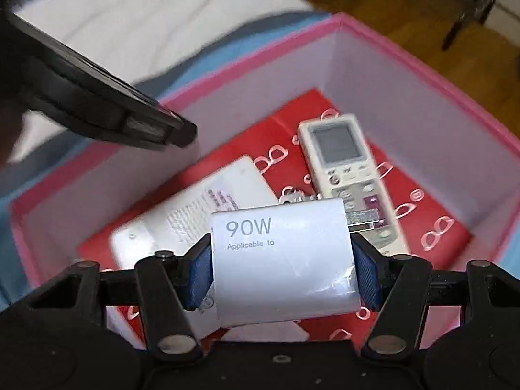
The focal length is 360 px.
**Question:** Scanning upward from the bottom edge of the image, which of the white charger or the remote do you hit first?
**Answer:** the white charger

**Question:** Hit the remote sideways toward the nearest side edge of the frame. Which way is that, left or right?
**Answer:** right

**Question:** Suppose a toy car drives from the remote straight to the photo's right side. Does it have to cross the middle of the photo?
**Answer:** no

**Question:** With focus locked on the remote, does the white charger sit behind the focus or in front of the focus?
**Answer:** in front of the focus

